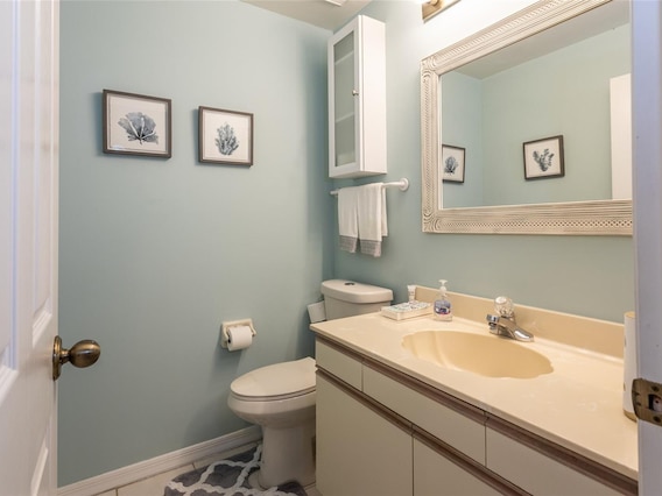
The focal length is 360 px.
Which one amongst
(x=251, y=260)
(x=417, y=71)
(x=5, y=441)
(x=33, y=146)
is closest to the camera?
(x=5, y=441)

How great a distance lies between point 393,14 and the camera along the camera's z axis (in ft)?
5.63

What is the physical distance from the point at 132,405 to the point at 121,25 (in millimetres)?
1710

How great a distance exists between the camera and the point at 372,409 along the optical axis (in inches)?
42.9

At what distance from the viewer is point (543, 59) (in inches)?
45.7

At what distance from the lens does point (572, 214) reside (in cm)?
107

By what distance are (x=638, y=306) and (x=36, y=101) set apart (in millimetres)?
828

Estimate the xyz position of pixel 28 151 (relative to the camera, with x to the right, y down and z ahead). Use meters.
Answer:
(-0.38, -0.12, 0.46)

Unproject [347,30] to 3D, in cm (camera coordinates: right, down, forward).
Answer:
(9, -109, 180)

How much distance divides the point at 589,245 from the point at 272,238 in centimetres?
145

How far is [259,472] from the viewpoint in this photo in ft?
5.52

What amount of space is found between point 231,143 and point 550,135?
1.42 meters

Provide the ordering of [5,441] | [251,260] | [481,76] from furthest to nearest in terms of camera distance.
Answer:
[251,260], [481,76], [5,441]

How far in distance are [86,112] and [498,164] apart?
170 cm

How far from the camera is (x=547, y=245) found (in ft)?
3.80

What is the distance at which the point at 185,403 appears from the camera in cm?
179

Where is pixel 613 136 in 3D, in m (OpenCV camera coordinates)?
(0.81, -0.32, 1.00)

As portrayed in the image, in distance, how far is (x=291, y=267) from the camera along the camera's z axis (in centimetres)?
206

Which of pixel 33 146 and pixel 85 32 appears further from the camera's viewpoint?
pixel 85 32

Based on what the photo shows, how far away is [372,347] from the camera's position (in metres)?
1.11

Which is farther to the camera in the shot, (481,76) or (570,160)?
(481,76)

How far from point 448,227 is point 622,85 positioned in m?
0.70

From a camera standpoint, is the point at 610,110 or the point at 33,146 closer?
the point at 33,146
